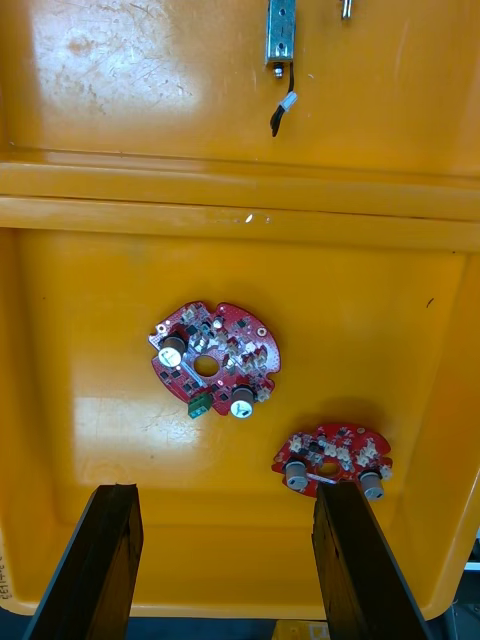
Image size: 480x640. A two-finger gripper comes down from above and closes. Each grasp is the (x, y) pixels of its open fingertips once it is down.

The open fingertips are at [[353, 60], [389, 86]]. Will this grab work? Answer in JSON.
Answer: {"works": false, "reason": "misses"}

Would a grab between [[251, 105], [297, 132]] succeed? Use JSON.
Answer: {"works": true}

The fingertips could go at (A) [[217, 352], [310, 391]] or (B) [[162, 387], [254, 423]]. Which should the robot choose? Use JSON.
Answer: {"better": "B", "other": "finger_hits_object"}

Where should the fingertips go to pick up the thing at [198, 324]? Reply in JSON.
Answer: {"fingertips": [[156, 308], [182, 416]]}

